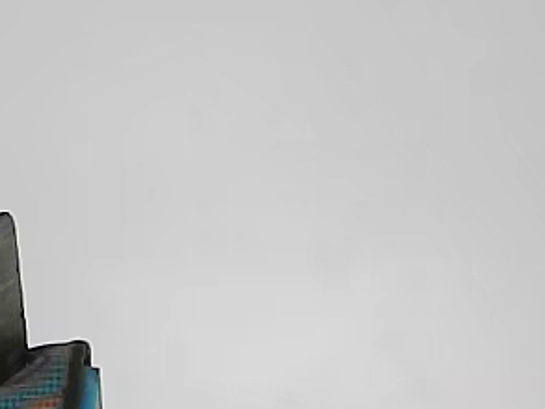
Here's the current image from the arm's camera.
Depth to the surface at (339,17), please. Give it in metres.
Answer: 0.314 metres, roughly.
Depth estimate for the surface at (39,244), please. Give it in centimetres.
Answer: Approximately 29.8 centimetres.
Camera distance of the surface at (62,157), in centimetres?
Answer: The surface at (62,157) sits about 30.6 centimetres away.
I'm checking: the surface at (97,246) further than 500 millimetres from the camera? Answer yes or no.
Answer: No
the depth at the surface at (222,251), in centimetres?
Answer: Roughly 29.3 centimetres from the viewpoint.
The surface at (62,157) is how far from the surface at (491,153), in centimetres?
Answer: Estimated: 10.2 centimetres.
